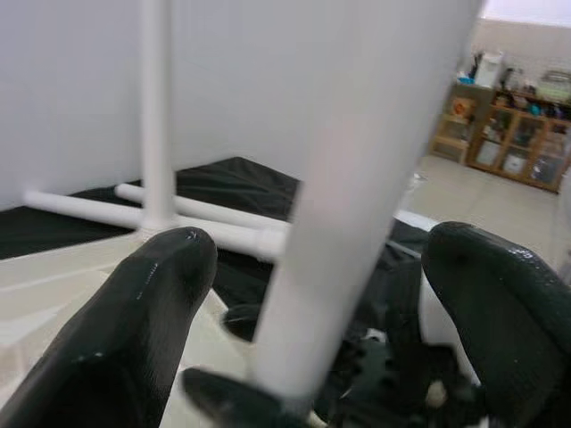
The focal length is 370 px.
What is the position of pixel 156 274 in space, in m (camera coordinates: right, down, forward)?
(-0.026, 0.011, 0.069)

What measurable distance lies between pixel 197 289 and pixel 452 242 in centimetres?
6.4

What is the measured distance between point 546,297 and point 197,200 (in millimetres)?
551

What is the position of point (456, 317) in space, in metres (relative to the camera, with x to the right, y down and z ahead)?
(0.039, 0.024, 0.087)

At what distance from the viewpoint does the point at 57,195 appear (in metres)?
0.490

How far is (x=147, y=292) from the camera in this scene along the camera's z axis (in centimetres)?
6.5

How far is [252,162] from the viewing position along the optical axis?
2.633 ft

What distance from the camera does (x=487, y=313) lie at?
74 millimetres

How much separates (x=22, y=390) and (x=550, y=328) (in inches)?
3.28

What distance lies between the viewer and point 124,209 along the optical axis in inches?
18.15

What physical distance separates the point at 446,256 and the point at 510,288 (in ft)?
0.080

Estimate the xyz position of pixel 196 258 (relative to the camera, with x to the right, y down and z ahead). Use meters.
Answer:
(-0.023, 0.010, 0.089)

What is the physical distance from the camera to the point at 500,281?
0.233 ft

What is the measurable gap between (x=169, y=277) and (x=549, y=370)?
0.226ft

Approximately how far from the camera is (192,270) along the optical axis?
0.086 meters

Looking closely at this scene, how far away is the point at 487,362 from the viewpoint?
75 millimetres

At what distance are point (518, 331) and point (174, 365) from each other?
0.221 feet

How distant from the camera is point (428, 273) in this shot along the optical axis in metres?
0.101
